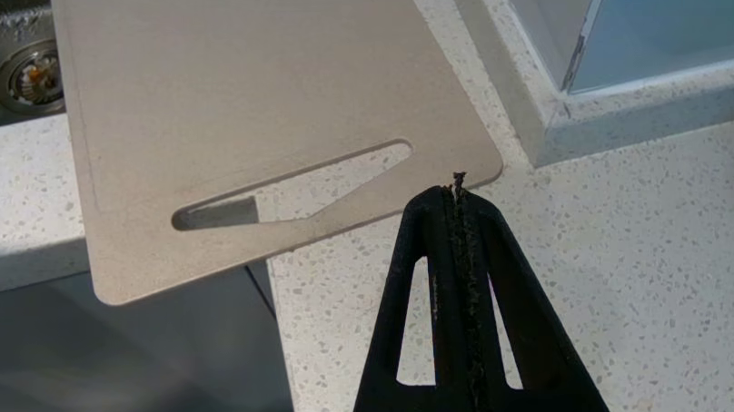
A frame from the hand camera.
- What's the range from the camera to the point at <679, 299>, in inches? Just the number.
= 12.0
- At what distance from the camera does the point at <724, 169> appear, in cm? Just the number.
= 34.4
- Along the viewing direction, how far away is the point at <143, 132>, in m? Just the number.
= 0.382
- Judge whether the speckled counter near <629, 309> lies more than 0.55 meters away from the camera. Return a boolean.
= False
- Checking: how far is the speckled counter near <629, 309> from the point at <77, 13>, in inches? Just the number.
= 16.7
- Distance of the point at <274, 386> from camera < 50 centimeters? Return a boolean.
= False
